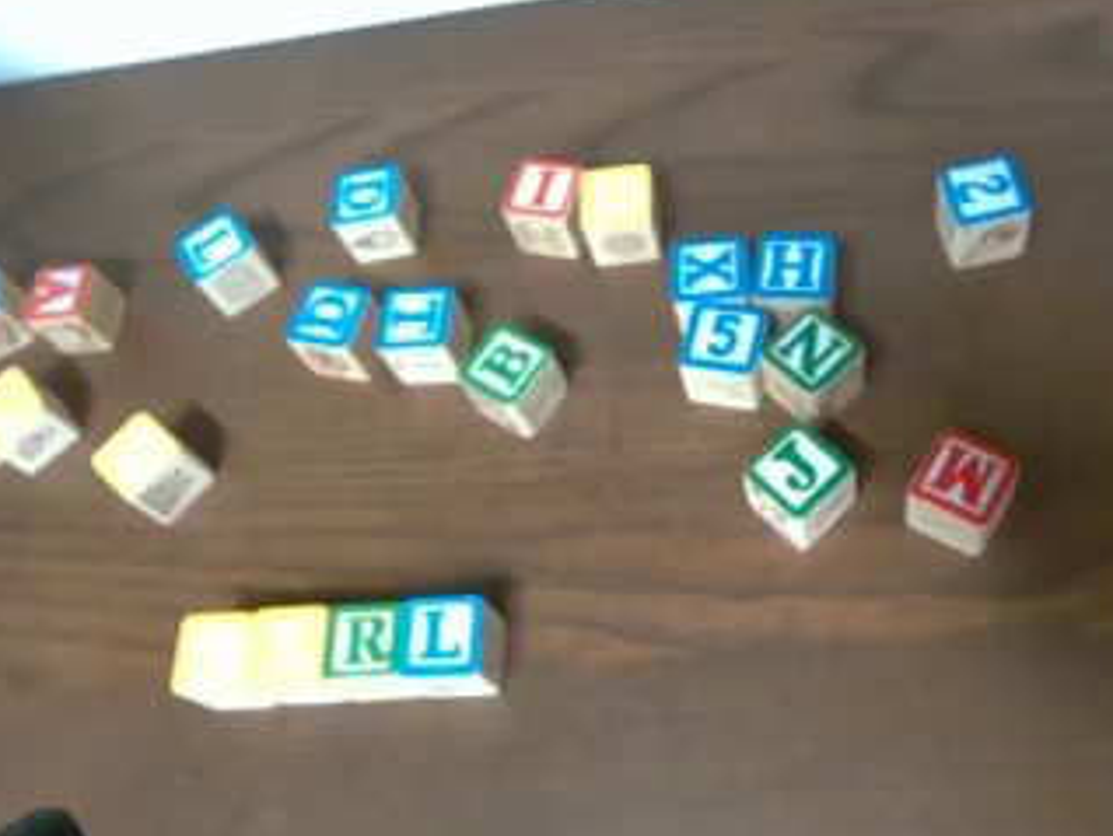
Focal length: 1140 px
Q1. Estimate the red-lettered cube at pixel (967,480)'s real width, not how big it looks in the image. Report lengths in cm. Tell me briefly.
A1. I'd put it at 3.3 cm.

Q2. which of the yellow-faced cube at pixel (148,466) and the red-lettered cube at pixel (967,480) does the camera see from farther away
Tell me briefly.
A2. My answer is the yellow-faced cube.

